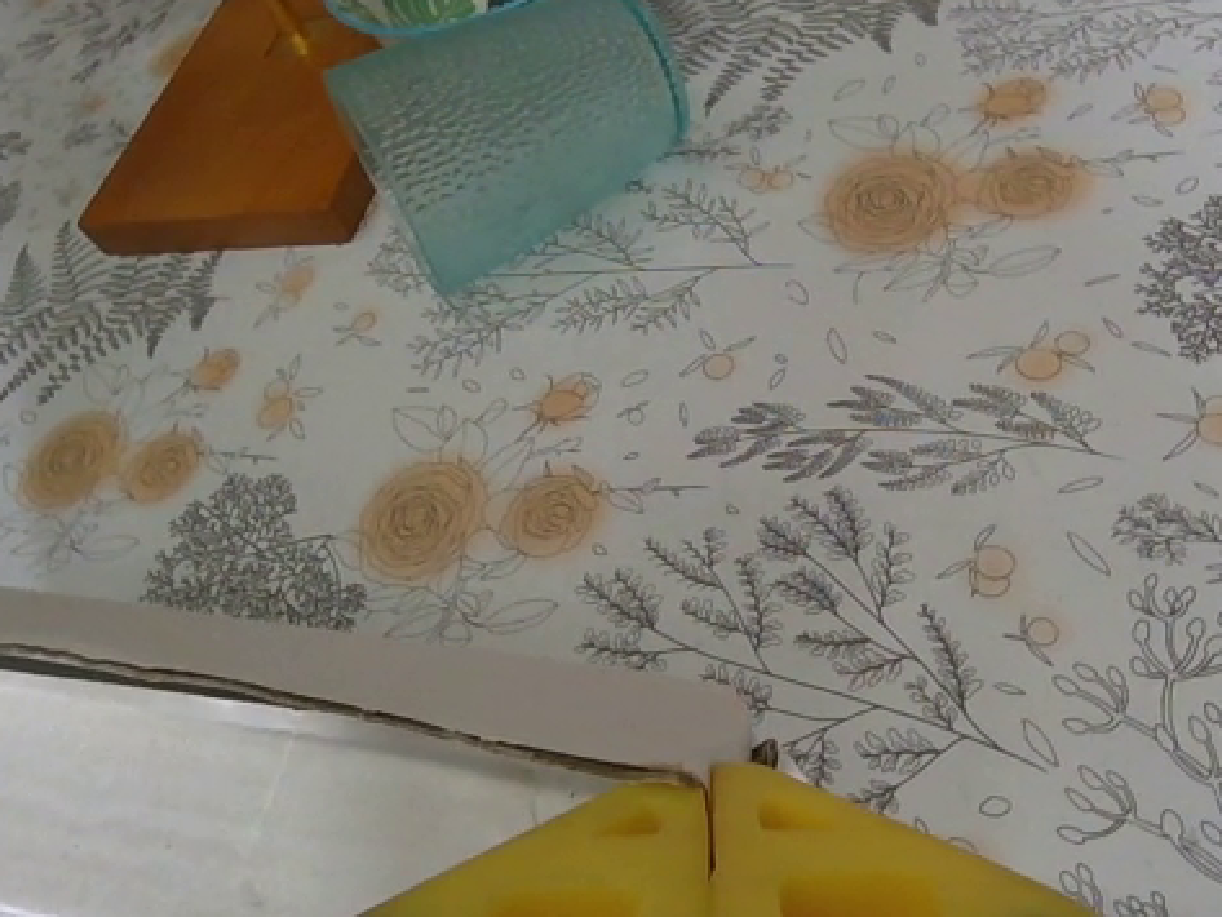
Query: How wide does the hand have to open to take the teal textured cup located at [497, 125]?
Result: 6.4 cm
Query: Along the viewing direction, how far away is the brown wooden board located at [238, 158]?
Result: 39.2 cm
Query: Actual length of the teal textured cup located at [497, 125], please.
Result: 10.0 cm
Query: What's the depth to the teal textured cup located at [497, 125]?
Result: 29.4 cm
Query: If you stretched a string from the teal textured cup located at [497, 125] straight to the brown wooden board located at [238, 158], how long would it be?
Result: 15.6 cm
